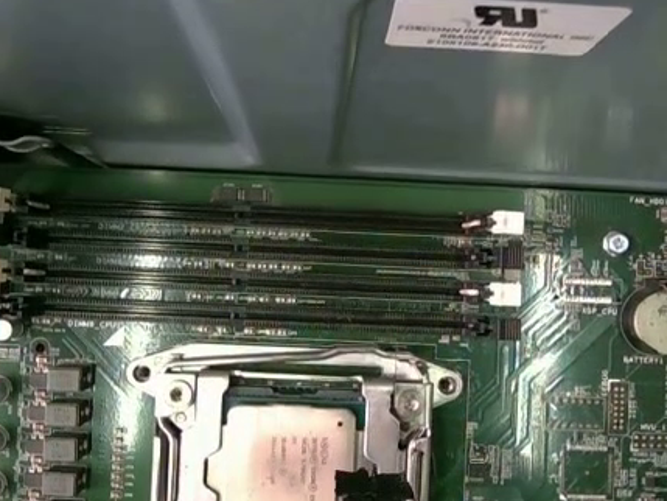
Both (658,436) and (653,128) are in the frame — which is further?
(658,436)

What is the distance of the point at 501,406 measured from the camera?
0.627 feet

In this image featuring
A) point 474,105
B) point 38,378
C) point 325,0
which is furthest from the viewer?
point 38,378

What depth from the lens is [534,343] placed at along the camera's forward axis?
192 millimetres

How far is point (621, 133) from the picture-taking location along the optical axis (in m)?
0.134

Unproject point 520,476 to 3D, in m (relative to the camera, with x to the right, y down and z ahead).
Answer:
(0.058, 0.071, 0.190)

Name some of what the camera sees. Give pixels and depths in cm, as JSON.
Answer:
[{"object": "coin battery", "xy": [660, 319], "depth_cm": 18.8}, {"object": "cpu cover", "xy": [192, 456], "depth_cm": 18.2}]

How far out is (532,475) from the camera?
190 mm

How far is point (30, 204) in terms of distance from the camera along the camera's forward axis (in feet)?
0.592

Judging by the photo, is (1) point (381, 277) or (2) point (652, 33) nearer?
(2) point (652, 33)

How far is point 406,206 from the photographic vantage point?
0.192m

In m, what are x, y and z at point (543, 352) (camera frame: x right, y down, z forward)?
(0.066, 0.032, 0.192)

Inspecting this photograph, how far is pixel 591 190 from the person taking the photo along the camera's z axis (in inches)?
7.75

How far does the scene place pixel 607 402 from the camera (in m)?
0.192

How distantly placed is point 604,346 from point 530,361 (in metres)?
0.024

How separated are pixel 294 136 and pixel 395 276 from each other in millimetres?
61

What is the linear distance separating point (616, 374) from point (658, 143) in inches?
3.26
